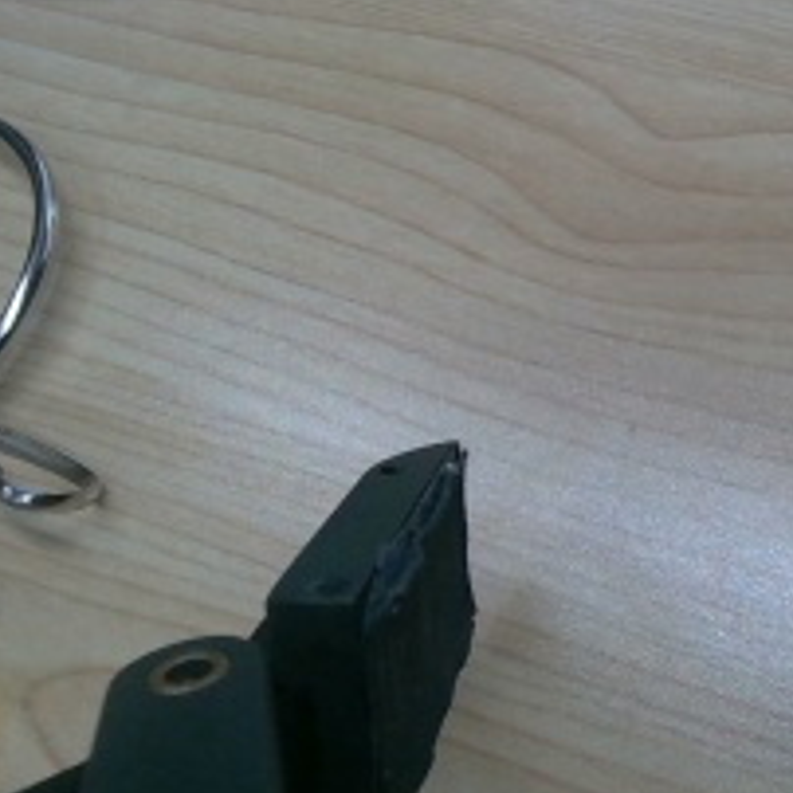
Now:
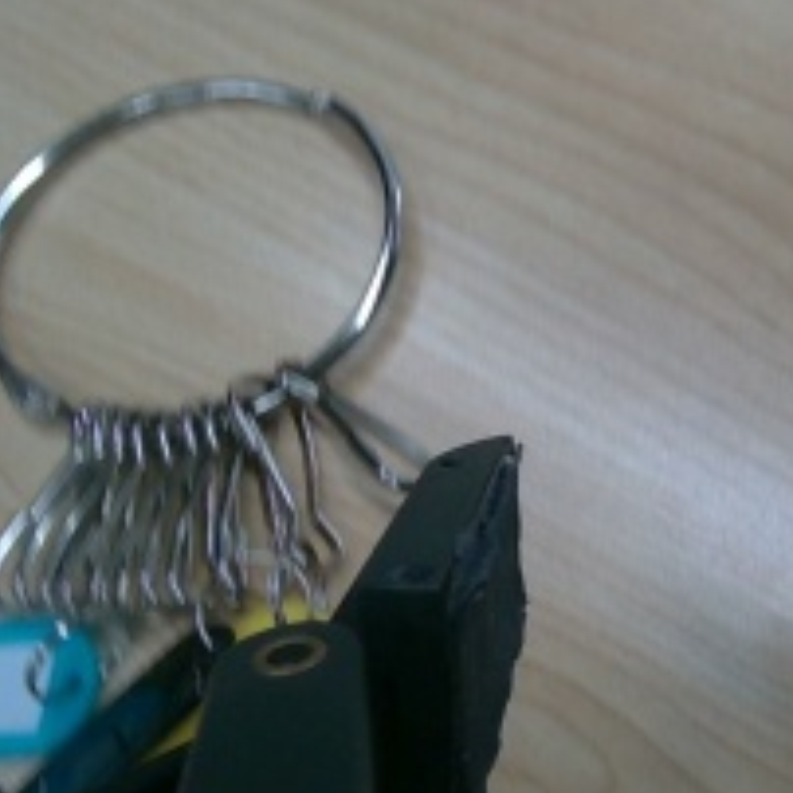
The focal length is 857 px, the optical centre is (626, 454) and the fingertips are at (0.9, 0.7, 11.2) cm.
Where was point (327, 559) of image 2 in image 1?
out of view
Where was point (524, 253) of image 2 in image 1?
[199, 234]
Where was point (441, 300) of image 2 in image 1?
[107, 298]
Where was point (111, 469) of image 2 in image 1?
out of view
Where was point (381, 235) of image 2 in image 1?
[30, 241]
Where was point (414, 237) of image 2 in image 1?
[73, 238]
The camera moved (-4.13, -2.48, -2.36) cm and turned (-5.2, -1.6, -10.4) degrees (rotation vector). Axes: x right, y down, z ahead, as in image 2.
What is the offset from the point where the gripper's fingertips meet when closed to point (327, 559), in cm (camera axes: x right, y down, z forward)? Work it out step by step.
Match in image 1: out of view, so can't triangulate
Depth by eye ~ 14.9 cm
Right of the camera = (x - centre x) * depth / focal length = (327 - 626) * 14.9 / 857 = -5.2 cm
Down from the camera = (y - centre y) * depth / focal length = (559 - 454) * 14.9 / 857 = 1.8 cm
Offset = (right, down, depth) - fingertips = (-5.2, 1.8, 14.9) - (0.9, 0.7, 11.2) = (-6.1, 1.1, 3.7) cm
Between the fingers? no
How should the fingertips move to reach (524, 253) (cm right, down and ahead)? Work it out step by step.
Match in image 1: (199, 234)
Lens distortion: small
Without the rotation = (199, 234) rotated by (5.2, 1.6, 10.4) degrees = (270, 79)
Disparity in x = 270 - 524 = -254 px
Pixels from centre = 270 - 626 = -356 px
Depth = (focal length * move right - pixels from centre * move ahead) / disparity = (857 * (-4.13) - (-356) * (-2.36)) / (-254) = (-3539.41 - 840.16) / (-254) = -4379.57 / (-254) = 17.2 cm
Right of the camera = (x - centre x) * depth / focal length = (524 - 626) * 17.2 / 857 = -2.0 cm
Down from the camera = (y - centre y) * depth / focal length = (253 - 454) * 17.2 / 857 = -4.0 cm
Offset = (right, down, depth) - fingertips = (-2.0, -4.0, 17.2) - (0.9, 0.7, 11.2) = (-2.9, -4.7, 6.0) cm
Between the fingers? no
